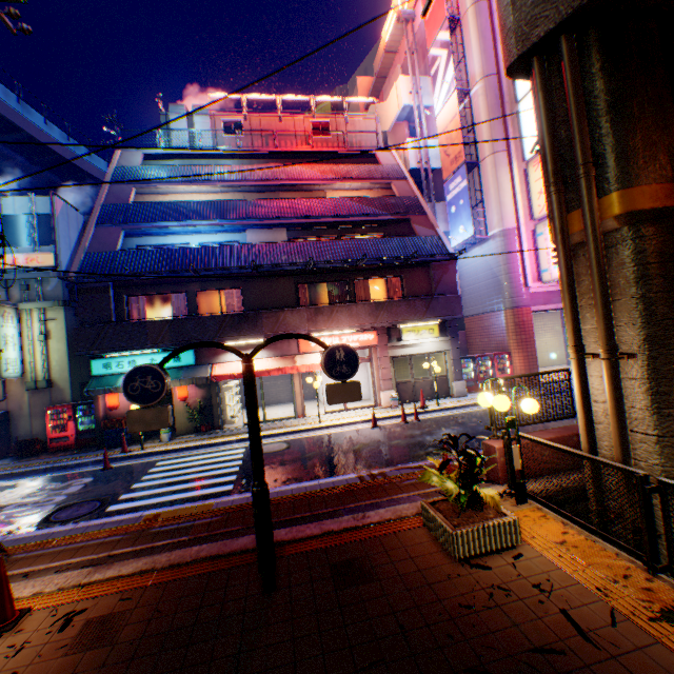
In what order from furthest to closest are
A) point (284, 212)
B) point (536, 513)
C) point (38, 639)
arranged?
point (284, 212), point (536, 513), point (38, 639)

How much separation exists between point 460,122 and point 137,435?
81.5 ft

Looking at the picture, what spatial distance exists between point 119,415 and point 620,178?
62.4ft

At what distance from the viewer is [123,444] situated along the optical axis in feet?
45.4

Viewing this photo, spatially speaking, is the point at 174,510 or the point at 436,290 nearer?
the point at 174,510

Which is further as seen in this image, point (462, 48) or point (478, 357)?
point (462, 48)

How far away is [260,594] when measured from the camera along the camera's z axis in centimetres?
448

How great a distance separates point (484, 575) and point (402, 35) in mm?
33729

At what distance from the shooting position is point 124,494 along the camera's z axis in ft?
32.0

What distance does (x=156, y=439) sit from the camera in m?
15.8

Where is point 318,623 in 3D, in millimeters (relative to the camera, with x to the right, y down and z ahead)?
(-213, 3318, 3896)

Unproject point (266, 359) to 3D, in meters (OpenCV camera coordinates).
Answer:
(-3.41, 1.10, 16.41)

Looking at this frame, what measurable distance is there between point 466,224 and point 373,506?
18905 mm

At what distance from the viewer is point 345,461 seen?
34.4ft

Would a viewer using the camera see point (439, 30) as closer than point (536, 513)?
No

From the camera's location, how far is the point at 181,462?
12.3m

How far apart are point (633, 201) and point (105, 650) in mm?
8728

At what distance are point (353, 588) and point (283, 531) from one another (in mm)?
1881

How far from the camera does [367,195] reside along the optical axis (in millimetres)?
22406

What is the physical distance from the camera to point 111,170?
1923cm

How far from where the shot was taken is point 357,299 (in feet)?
59.6

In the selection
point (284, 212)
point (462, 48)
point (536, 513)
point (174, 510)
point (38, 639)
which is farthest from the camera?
point (462, 48)

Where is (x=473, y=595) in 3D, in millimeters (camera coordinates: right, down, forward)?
(1646, 3120, 4066)
